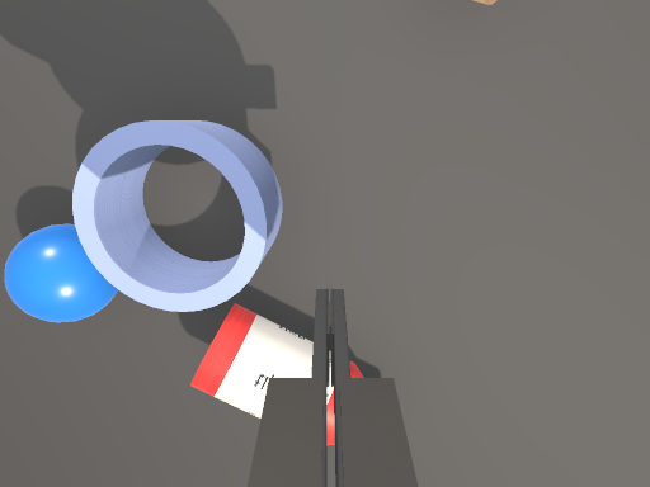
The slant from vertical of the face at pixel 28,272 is 67°.
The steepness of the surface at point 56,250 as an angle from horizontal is 53°.
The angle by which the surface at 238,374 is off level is 16°.
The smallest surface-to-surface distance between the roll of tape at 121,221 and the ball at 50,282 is 0.5cm.
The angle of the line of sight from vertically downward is 18°.
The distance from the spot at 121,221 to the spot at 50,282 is 4.6cm.
